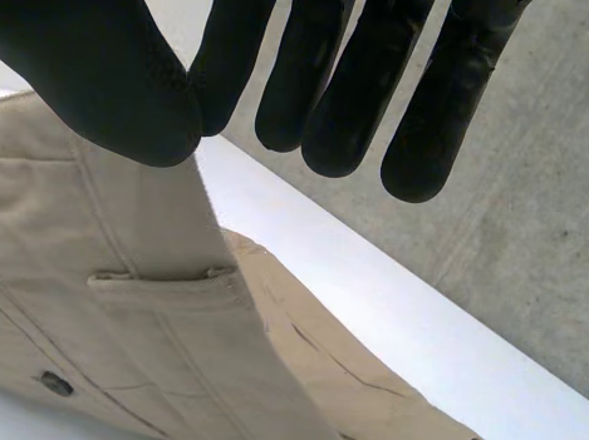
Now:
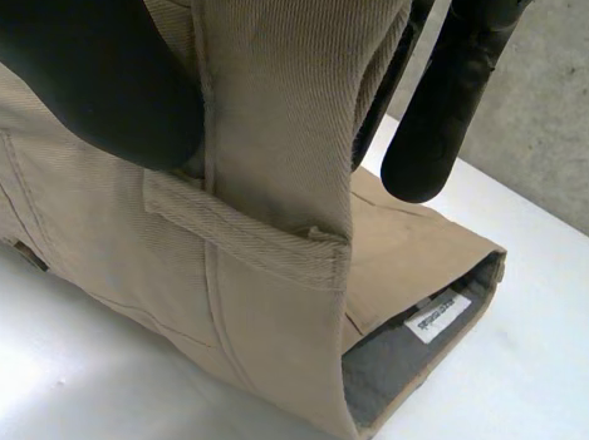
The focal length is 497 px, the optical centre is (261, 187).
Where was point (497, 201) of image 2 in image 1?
[496, 358]
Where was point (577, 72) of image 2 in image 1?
[569, 235]
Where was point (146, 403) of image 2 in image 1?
out of view
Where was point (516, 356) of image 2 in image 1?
out of view
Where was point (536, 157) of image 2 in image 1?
[535, 313]
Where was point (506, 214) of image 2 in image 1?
[504, 375]
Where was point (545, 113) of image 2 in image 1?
[541, 271]
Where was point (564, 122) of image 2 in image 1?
[560, 282]
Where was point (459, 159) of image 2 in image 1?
[459, 308]
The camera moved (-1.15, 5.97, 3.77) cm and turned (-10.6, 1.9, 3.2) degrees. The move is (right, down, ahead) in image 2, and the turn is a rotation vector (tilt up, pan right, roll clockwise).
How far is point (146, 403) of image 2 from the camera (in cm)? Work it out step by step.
Same point in image 1: out of view, so can't triangulate
Depth by eye ≈ 23.3 cm
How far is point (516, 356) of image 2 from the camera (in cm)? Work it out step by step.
Same point in image 1: out of view, so can't triangulate
Depth by eye ≈ 33.4 cm
